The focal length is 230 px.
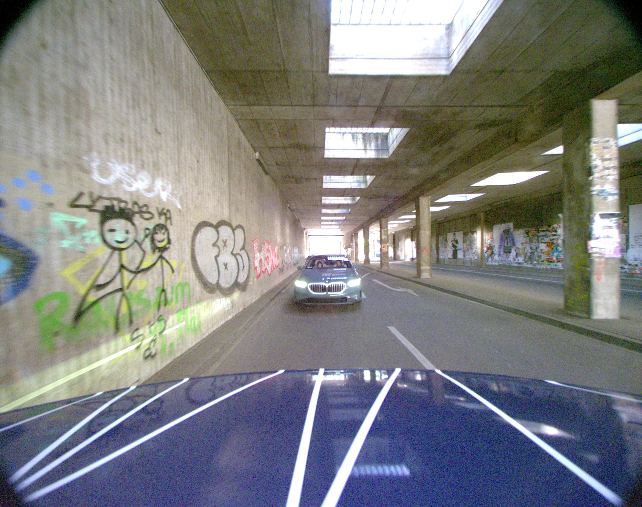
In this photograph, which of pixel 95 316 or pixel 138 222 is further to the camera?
pixel 138 222

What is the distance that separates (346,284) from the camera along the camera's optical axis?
19.6 ft

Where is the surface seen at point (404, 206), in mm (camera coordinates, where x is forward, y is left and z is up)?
(13208, -4793, 2872)

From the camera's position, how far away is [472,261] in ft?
65.1

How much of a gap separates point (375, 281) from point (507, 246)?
11076 mm

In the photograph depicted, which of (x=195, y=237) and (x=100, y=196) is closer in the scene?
(x=100, y=196)

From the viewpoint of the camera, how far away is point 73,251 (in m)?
1.95

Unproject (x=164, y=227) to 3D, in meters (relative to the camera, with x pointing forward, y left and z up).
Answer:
(3.11, 2.17, 0.39)

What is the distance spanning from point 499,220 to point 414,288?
12.3 meters

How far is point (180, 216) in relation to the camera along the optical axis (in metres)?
3.48

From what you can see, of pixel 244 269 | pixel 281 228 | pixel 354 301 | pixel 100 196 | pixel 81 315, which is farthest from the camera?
pixel 281 228

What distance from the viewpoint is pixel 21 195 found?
161 centimetres

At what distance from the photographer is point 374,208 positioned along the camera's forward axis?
55.0 ft

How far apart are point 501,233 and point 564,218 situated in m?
14.7

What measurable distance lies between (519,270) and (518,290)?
8.40 metres

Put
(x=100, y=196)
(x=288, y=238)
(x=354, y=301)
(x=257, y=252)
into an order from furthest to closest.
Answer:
(x=288, y=238), (x=257, y=252), (x=354, y=301), (x=100, y=196)

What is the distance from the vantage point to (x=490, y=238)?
1775 centimetres

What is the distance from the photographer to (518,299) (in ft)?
22.4

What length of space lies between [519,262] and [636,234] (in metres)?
5.76

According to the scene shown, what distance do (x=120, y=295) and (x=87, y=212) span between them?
0.87 metres

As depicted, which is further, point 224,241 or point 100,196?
point 224,241

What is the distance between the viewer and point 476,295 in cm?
743

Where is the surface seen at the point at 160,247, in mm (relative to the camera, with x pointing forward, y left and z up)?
(2979, 2143, 109)
